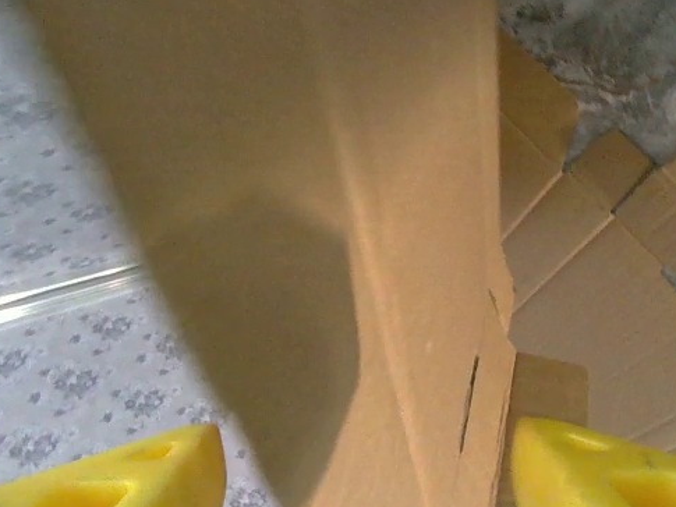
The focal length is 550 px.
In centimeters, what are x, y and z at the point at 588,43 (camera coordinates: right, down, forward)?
(17.8, -14.9, 37.4)

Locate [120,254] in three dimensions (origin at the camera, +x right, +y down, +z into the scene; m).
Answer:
(-0.302, 0.001, 0.771)

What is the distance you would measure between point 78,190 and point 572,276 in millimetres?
524

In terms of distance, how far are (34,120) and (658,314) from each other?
556mm

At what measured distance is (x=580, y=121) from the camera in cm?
39.3

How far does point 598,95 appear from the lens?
37.8 centimetres

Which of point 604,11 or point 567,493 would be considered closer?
point 567,493

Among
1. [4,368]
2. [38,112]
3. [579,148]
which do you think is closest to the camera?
[579,148]

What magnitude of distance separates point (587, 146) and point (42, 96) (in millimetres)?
466

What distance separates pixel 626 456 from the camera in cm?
7.4

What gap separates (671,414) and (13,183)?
0.632 meters

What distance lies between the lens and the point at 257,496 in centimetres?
70.8

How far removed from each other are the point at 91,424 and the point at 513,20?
649mm

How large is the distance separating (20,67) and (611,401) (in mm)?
561

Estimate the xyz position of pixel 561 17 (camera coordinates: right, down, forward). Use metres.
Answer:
(0.163, -0.173, 0.384)

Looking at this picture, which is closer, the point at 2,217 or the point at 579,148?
the point at 579,148

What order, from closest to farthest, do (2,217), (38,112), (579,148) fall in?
(579,148) → (38,112) → (2,217)

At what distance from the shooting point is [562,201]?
0.422 m

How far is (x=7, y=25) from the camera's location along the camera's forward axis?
0.425m

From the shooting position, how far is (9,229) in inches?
24.23

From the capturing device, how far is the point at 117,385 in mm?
721

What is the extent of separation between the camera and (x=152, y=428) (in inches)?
27.89

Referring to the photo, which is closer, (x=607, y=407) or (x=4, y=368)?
(x=607, y=407)
